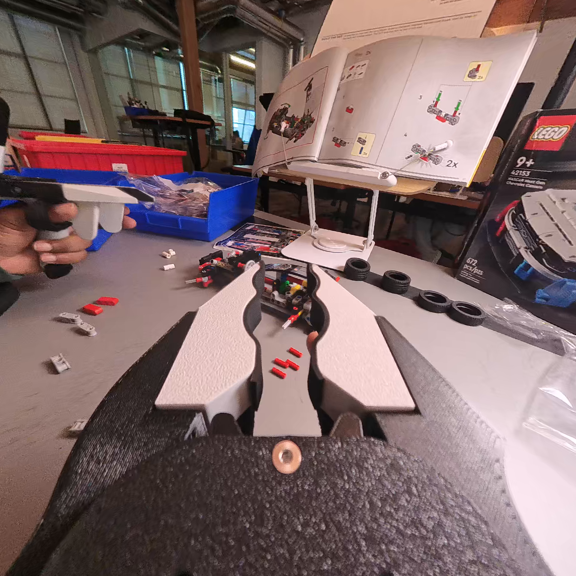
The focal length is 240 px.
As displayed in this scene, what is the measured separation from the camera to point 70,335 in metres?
0.262

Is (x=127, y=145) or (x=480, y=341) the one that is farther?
(x=127, y=145)

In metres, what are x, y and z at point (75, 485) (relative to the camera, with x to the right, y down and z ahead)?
(-0.043, 0.040, 0.049)

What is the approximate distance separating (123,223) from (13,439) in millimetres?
249

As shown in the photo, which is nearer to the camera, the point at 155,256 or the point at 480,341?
the point at 480,341

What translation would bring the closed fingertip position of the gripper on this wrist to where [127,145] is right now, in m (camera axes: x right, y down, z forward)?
(-0.567, -0.489, 0.703)

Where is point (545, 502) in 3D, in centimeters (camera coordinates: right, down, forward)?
(17.4, 14.4, 16.3)

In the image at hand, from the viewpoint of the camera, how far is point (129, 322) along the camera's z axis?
0.936 feet

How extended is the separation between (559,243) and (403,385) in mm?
433

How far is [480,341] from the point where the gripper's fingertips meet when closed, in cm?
29.7

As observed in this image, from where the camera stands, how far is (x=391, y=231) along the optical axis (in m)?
2.719

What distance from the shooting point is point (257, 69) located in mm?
4414

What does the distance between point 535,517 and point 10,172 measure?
91.9 centimetres

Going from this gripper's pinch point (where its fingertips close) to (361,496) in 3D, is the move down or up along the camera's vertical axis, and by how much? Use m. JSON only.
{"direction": "down", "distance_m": 0.053}

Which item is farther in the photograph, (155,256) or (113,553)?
(155,256)

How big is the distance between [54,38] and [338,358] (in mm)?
8524

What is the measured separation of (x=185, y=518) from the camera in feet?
0.137

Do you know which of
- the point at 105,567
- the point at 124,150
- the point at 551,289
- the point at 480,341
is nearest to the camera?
the point at 105,567

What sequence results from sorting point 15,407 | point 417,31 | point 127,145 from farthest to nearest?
point 127,145 → point 417,31 → point 15,407

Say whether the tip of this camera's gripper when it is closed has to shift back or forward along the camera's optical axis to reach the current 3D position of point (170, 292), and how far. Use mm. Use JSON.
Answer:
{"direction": "forward", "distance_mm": 193}

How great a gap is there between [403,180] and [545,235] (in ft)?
0.681

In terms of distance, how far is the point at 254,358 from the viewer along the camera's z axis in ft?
0.249

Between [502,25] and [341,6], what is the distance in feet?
15.854

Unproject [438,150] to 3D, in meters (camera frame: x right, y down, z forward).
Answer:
(0.215, -0.197, 0.345)

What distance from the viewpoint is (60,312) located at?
0.290 meters

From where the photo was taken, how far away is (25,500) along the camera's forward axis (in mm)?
145

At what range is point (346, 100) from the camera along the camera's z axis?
412 millimetres
